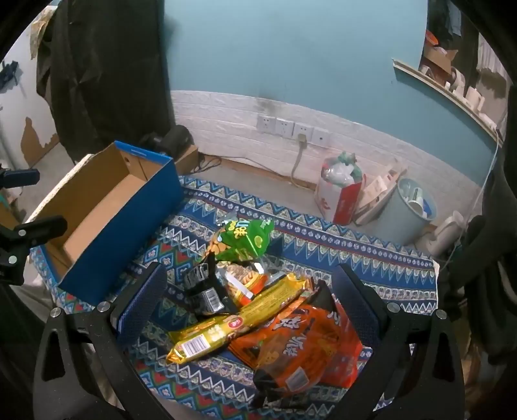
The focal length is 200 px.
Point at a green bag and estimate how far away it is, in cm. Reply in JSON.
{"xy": [242, 239], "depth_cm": 29.1}
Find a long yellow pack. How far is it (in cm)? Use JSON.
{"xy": [235, 319], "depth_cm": 23.0}
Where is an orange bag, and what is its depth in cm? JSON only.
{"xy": [297, 348], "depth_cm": 16.6}
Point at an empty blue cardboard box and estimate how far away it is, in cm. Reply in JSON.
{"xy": [107, 206], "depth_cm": 41.1}
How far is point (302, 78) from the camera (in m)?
0.660
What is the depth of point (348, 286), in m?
0.084
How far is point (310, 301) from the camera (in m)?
0.229
